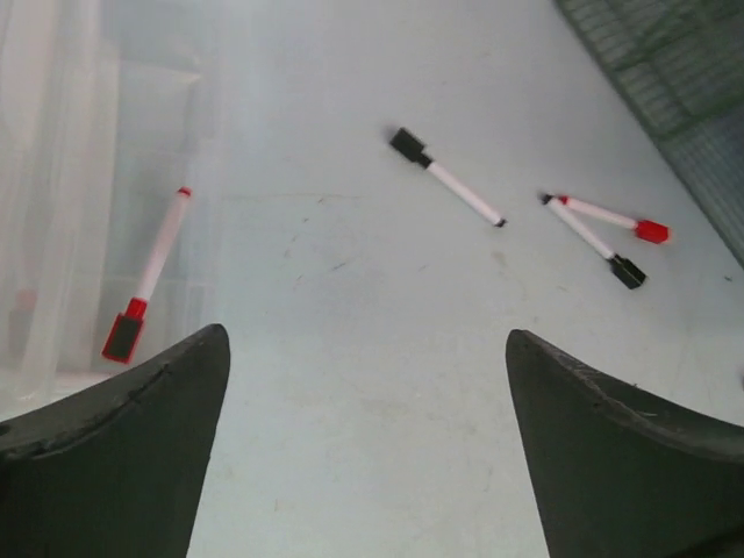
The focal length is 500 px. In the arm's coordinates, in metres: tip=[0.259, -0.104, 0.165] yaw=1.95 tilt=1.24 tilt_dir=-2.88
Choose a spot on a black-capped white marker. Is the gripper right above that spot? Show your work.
Black-capped white marker: pixel (408, 145)
Going straight down, the gripper lands at: (284, 399)
Offset right in the image ≈ 0.078 m
Offset up in the image ≈ 0.181 m
Image right, in the arm's axes = (cos(yaw), sin(yaw)) = (cos(1.95), sin(1.95)) = (-0.370, 0.929)
Image up, in the arm's axes = (-sin(yaw), cos(yaw)) = (-0.929, -0.370)
Move = offset right · image right + offset up · image up = 0.078 · (-0.370, 0.929) + 0.181 · (-0.929, -0.370) = (-0.197, 0.005) m
Target = tip + move = (0.259, -0.104) + (-0.197, 0.005) = (0.062, -0.099) m
Distance to move = √((-0.197)² + 0.005²) = 0.197 m
Lined up (within 0.02 m)? 0.197 ≥ 0.02, so no
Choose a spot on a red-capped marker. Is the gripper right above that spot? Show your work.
Red-capped marker: pixel (124, 334)
Going straight down, the gripper lands at: (284, 399)
Offset right in the image ≈ -0.087 m
Offset up in the image ≈ 0.028 m
Image right, in the arm's axes = (cos(yaw), sin(yaw)) = (cos(1.95), sin(1.95)) = (-0.370, 0.929)
Image up, in the arm's axes = (-sin(yaw), cos(yaw)) = (-0.929, -0.370)
Move = offset right · image right + offset up · image up = -0.087 · (-0.370, 0.929) + 0.028 · (-0.929, -0.370) = (0.006, -0.091) m
Target = tip + move = (0.259, -0.104) + (0.006, -0.091) = (0.265, -0.195) m
Distance to move = √(0.006² + (-0.091)²) = 0.091 m
Lined up (within 0.02 m)? 0.091 ≥ 0.02, so no
